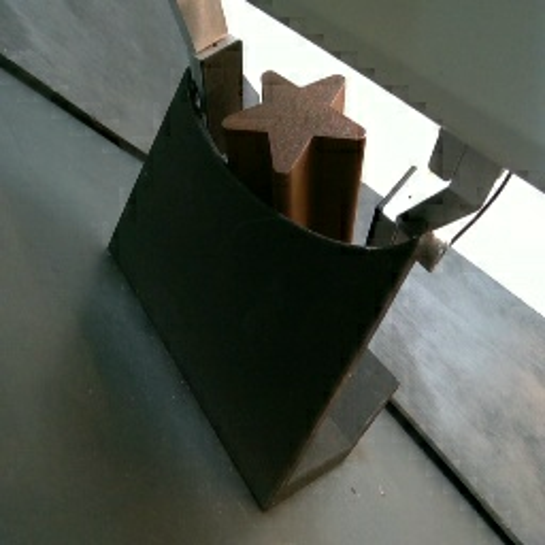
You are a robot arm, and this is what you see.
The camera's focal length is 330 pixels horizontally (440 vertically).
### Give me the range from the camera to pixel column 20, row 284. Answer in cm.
Around 10.2 cm

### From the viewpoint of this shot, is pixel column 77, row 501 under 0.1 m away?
Yes

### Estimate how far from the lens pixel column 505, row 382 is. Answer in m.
Around 0.307 m

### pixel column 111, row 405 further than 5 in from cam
No

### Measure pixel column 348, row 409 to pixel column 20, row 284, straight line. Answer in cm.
Around 14.8 cm

